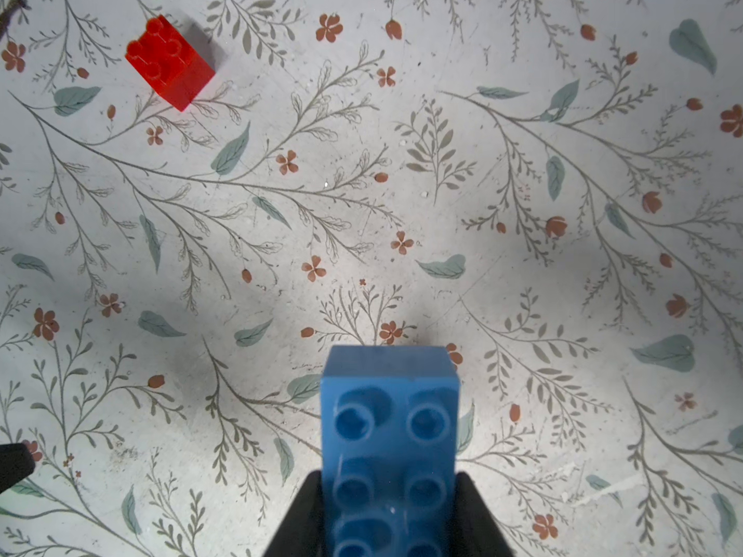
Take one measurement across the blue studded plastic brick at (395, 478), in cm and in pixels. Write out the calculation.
Actual size: about 2.9 cm
Edges: (322, 478), (453, 478)
Size in the image = 453 - 322 = 131 px
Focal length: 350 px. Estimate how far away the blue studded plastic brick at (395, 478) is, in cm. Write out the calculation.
Depth = focal length * actual size / size in the image = 350 * 2.9 / 131 = 7.7 cm
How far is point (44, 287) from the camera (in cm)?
22.3
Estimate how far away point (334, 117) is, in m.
0.21
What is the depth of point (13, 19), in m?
0.23
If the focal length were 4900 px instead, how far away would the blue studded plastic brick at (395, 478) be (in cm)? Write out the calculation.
Depth = focal length * actual size / size in the image = 4900 * 2.9 / 131 = 108.5 cm
